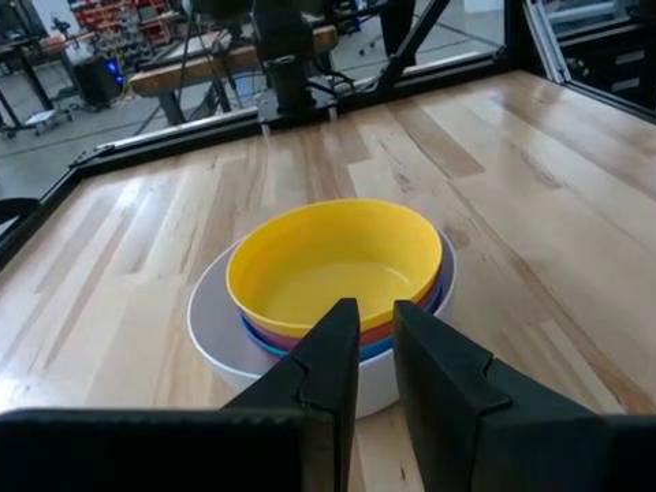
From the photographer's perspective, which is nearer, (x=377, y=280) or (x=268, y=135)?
(x=377, y=280)

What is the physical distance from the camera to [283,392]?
0.064 m

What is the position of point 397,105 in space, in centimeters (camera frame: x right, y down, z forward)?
(11.6, -23.5, 74.1)

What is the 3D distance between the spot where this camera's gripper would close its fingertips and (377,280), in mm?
182

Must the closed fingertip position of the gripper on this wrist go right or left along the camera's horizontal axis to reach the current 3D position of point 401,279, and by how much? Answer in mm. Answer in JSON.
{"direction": "right", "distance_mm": 35}

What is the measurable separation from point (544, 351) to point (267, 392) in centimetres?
25.4

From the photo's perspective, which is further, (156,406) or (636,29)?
(636,29)

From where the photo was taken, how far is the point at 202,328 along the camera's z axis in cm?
26.7

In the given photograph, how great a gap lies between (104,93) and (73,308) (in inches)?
148.73

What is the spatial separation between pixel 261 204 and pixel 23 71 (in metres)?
4.164

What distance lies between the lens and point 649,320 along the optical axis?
272 mm

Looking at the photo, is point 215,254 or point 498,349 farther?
point 215,254

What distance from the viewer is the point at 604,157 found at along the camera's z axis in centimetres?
45.3

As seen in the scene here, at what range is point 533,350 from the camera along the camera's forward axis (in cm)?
27.1

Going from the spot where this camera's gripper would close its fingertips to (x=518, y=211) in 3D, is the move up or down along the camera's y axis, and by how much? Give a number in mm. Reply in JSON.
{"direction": "up", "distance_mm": 52}

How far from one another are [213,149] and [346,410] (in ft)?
2.339

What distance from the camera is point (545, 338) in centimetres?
27.7

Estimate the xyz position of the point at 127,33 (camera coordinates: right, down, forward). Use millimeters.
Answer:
(-1515, -1609, 3371)

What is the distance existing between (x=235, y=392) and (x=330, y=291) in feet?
0.300

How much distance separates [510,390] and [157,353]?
324 mm

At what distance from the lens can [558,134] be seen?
52.3cm

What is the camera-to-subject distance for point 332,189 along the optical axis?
51.9cm

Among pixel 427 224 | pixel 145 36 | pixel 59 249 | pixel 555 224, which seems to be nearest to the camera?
pixel 427 224

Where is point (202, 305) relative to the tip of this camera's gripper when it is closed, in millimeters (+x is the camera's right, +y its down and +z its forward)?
(-92, 18, 175)

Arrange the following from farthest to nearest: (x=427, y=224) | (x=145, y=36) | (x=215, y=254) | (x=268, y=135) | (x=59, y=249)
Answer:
1. (x=145, y=36)
2. (x=268, y=135)
3. (x=59, y=249)
4. (x=215, y=254)
5. (x=427, y=224)

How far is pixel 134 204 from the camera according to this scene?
607 mm

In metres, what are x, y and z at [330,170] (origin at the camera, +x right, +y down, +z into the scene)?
(0.003, -0.097, 0.568)
